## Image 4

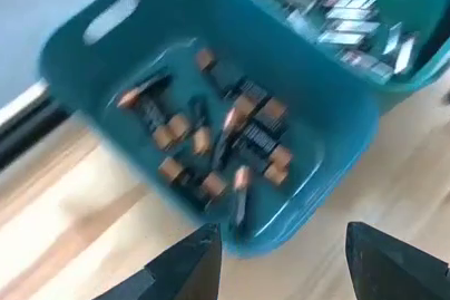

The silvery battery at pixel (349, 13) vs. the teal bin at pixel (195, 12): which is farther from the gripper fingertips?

the silvery battery

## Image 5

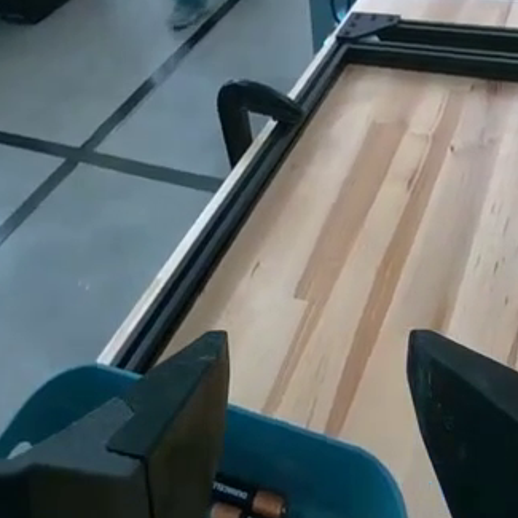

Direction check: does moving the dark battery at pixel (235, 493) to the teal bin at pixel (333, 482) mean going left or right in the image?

right

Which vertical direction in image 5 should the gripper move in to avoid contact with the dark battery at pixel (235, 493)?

up

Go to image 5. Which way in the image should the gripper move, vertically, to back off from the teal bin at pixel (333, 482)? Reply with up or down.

up

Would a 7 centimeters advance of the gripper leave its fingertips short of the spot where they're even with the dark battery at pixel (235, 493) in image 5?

yes

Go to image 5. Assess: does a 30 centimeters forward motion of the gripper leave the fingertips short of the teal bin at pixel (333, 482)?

no

